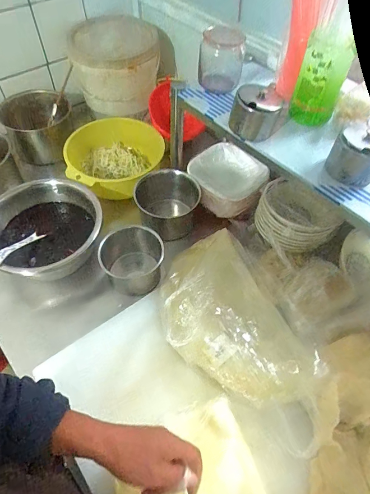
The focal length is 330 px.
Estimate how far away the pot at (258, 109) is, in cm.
59.6
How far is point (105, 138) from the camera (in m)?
0.881
